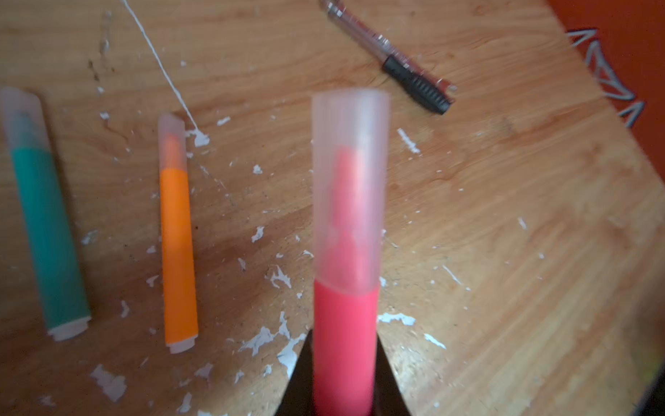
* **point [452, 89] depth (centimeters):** 25.7
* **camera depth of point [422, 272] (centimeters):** 19.7
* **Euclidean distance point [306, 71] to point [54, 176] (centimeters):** 18.2
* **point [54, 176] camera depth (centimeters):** 14.1
